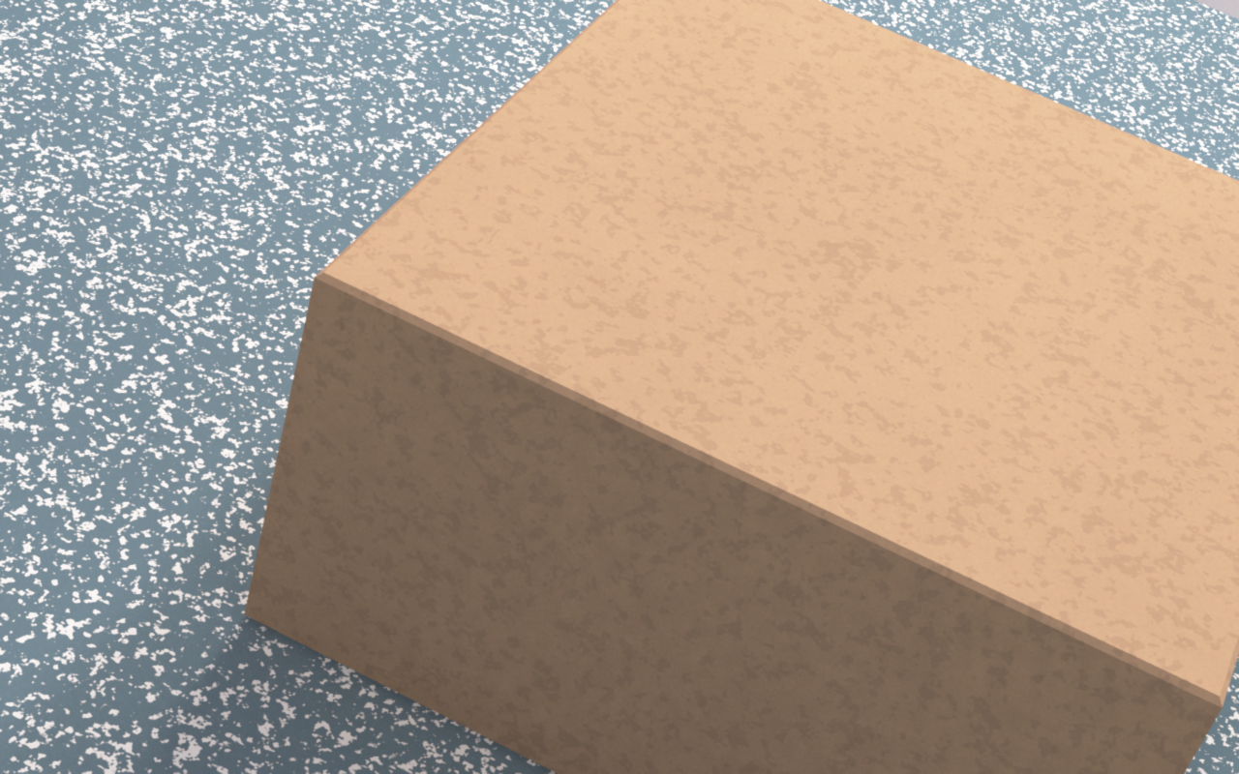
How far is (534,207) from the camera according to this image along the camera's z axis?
319mm

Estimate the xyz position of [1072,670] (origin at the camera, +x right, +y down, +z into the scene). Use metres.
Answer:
(0.054, 0.034, 0.280)

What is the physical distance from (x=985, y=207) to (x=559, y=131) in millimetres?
66

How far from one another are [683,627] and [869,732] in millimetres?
27

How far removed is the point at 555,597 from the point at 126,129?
0.16 metres

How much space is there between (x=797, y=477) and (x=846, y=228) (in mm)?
60

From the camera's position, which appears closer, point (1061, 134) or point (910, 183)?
point (910, 183)

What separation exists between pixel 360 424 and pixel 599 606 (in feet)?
0.13

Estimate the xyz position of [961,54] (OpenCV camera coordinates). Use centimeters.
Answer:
(7.7, -7.5, 52.5)

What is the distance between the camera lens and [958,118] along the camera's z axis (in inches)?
14.54

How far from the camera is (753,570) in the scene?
0.29 metres

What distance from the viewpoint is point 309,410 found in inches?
12.10

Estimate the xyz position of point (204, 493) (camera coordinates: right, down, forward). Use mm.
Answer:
(-62, 16, 350)

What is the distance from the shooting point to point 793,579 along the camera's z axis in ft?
0.95

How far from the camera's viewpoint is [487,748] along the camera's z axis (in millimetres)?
324

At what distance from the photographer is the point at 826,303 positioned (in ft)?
1.04

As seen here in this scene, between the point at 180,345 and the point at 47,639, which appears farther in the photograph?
the point at 180,345

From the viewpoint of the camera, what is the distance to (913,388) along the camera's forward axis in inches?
12.12

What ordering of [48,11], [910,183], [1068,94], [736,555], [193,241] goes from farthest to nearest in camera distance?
[1068,94] → [48,11] → [193,241] → [910,183] → [736,555]

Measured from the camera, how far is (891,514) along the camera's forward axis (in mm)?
286

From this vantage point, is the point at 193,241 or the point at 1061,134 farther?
the point at 193,241

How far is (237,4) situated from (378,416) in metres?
0.19

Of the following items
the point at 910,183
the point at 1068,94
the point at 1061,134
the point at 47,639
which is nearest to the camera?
the point at 47,639
